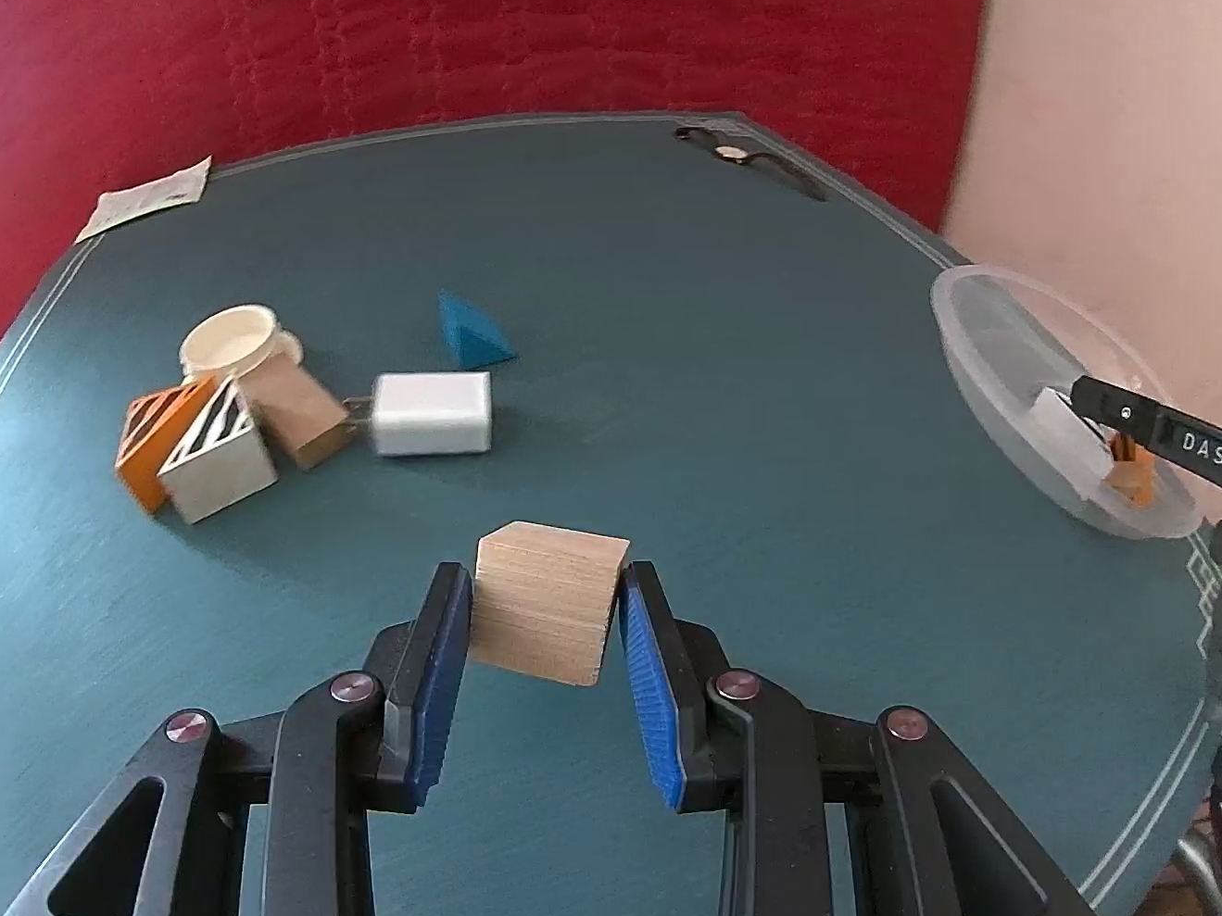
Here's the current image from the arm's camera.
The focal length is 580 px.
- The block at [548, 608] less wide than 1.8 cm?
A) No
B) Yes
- A
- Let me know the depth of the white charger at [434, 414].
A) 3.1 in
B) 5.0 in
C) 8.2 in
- C
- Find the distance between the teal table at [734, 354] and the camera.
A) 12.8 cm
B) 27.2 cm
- B
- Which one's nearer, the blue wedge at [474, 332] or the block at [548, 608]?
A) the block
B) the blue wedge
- A
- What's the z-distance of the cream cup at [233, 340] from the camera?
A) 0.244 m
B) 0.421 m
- A
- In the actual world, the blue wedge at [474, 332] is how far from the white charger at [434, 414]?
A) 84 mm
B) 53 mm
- B
